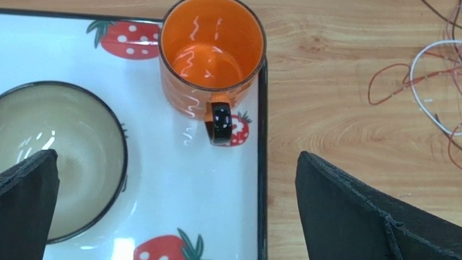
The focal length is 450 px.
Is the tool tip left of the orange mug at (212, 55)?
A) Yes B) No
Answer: A) Yes
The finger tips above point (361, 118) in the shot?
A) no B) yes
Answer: A) no
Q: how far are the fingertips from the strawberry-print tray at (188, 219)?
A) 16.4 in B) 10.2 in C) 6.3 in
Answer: B) 10.2 in
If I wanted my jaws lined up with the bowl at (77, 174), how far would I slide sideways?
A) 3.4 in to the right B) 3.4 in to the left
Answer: B) 3.4 in to the left
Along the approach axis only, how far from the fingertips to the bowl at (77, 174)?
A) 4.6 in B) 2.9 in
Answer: A) 4.6 in
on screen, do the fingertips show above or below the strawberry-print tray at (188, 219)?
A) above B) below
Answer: A) above
